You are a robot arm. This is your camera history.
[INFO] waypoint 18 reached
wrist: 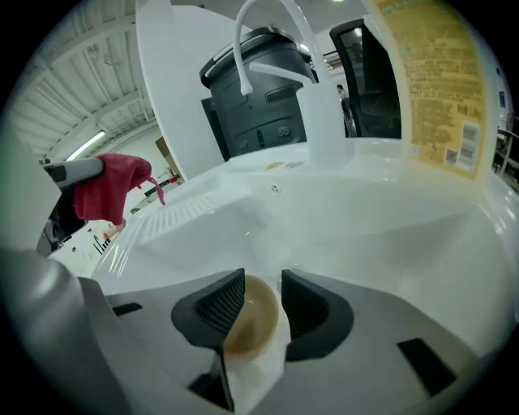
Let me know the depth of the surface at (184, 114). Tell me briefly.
It's roughly 48.0 centimeters from the lens.

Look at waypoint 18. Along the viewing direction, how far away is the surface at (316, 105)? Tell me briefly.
Somewhere near 11.9 centimeters.

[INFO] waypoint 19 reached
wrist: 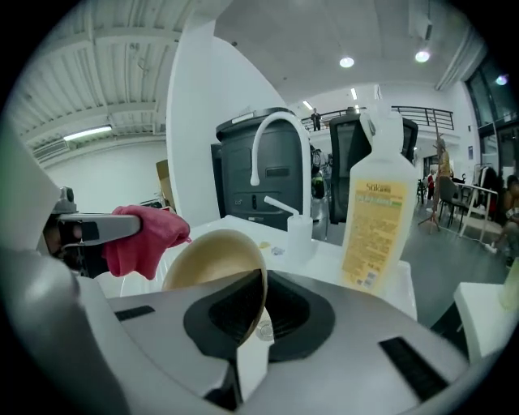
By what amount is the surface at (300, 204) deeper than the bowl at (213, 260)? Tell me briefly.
The gap is 52.1 centimeters.

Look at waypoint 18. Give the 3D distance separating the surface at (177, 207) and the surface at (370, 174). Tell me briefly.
Best guess: 44.0 centimeters.

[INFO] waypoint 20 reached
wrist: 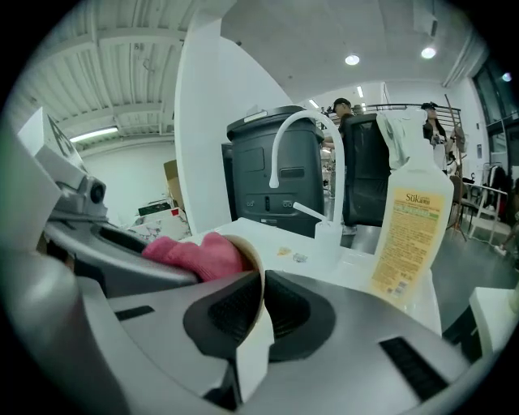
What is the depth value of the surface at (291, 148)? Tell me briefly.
Around 56.4 centimeters.

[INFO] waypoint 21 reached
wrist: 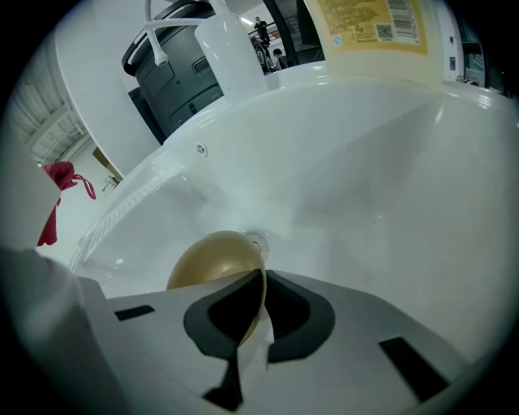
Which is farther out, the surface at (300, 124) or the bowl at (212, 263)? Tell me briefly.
The bowl at (212, 263), I'd say.

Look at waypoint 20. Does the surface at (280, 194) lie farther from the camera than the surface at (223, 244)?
yes

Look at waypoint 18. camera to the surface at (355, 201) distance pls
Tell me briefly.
It's about 12.5 centimeters away.

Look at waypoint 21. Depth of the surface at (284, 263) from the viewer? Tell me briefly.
Close to 18.2 centimeters.

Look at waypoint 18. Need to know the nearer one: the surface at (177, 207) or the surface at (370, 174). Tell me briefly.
The surface at (370, 174), by the look of it.

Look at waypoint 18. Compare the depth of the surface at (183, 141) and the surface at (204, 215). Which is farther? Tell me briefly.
The surface at (183, 141) is deeper.

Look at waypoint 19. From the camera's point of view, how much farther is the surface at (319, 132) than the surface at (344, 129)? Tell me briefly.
Approximately 363.4 centimeters.

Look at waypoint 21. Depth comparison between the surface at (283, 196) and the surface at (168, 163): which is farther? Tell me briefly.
The surface at (168, 163), it's more distant.

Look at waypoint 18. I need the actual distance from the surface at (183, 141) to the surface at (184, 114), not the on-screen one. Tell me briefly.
~14.9 centimeters

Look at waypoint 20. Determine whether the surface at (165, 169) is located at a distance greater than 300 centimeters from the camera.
no

